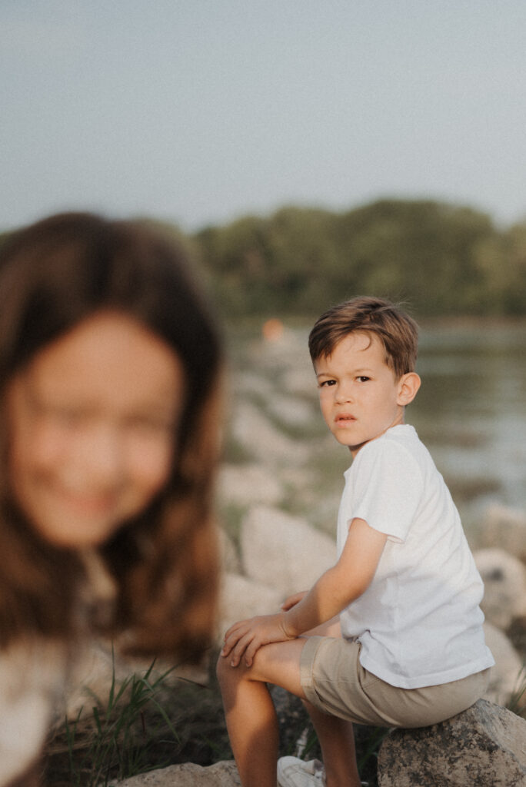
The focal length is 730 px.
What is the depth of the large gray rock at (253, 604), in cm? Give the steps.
Edges: (218, 644), (278, 592)
Physical size ~ 31.4 cm
Size in pixels = sqrt((278 - 218)**2 + (644 - 592)**2) = 79 px
Depth = focal length * physical size / size in pixels = 730 * 31.4 / 79 = 290.2 cm
